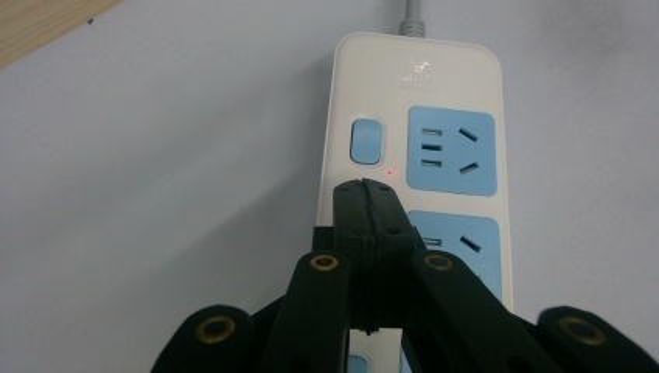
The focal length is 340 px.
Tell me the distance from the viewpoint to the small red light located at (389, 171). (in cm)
approx. 12.4 cm
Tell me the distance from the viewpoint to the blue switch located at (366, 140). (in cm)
approx. 12.7 cm
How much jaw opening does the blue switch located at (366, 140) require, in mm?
approx. 11 mm
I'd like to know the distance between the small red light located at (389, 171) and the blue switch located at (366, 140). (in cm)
approx. 1.5 cm
